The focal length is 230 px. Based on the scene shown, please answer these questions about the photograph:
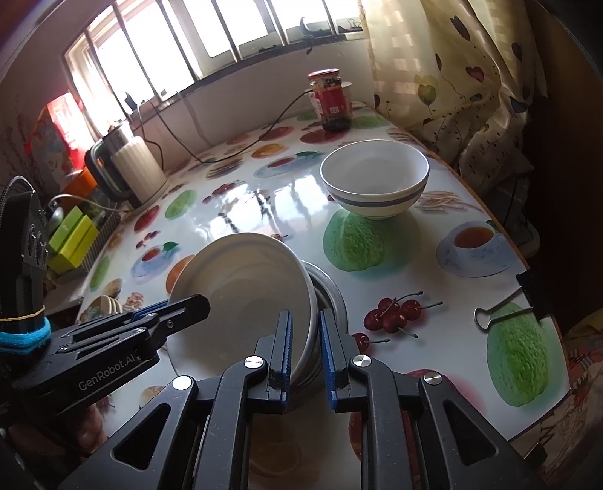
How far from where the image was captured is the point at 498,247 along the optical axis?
0.170 meters

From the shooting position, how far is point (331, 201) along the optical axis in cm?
28.5

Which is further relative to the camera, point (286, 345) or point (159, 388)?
point (159, 388)

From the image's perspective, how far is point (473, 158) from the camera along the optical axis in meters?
0.376

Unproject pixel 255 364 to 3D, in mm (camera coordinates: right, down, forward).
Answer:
(-16, 39, 76)

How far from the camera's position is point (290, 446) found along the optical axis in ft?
0.420

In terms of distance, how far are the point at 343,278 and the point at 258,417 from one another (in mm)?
143

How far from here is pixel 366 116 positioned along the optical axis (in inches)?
17.93

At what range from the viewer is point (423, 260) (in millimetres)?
194

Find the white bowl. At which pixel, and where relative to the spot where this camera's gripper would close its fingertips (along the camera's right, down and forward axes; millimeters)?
[241, 287], offset (-44, -14, 34)

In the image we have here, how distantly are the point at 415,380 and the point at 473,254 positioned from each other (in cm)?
17.4

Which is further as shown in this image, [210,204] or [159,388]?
[210,204]

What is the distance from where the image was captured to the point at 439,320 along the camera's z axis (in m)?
0.156

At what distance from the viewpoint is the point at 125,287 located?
1.030ft

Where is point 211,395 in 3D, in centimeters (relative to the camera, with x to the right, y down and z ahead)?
(-2.9, 4.6, 6.2)

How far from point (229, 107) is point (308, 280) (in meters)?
0.664

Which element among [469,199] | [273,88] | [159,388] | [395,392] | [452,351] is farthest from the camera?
[273,88]

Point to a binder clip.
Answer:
(509, 305)

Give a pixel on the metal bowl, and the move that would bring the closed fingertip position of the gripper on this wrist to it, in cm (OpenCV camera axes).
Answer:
(328,290), offset (1.7, -1.4, 2.2)

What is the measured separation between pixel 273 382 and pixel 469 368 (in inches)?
5.88
